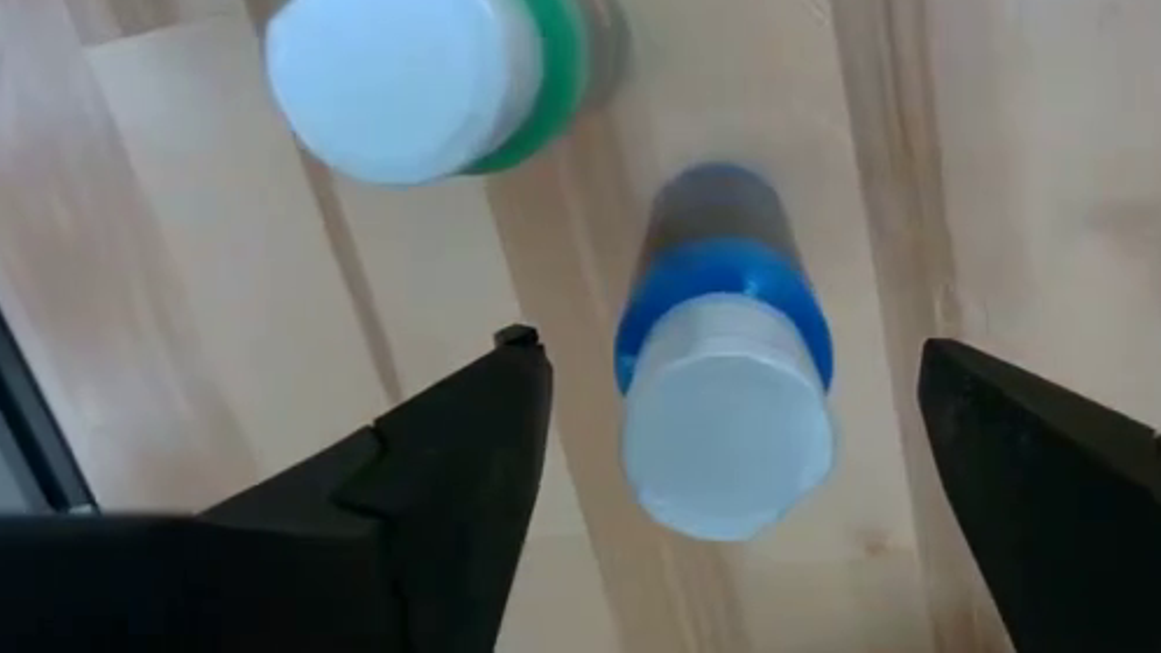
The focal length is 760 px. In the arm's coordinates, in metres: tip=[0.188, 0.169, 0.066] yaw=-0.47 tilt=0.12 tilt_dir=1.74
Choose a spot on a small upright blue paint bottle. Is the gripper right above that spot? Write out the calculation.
Small upright blue paint bottle: pixel (721, 374)
Going straight down, the gripper lands at: (741, 365)
Offset right in the image ≈ -0.004 m
Offset up in the image ≈ 0.007 m
Image right, in the arm's axes = (cos(yaw), sin(yaw)) = (cos(-0.47), sin(-0.47)) = (0.892, -0.453)
Image up, in the arm's axes = (-sin(yaw), cos(yaw)) = (0.453, 0.892)
Move = offset right × image right + offset up × image up = -0.004 × (0.892, -0.453) + 0.007 × (0.453, 0.892) = (0.000, 0.008) m
Goal = tip + move = (0.188, 0.169) + (0.000, 0.008) = (0.188, 0.177) m
Distance to move = √(0.000² + 0.008²) = 0.008 m
Lined up (within 0.02 m)? 0.008 < 0.02, so yes
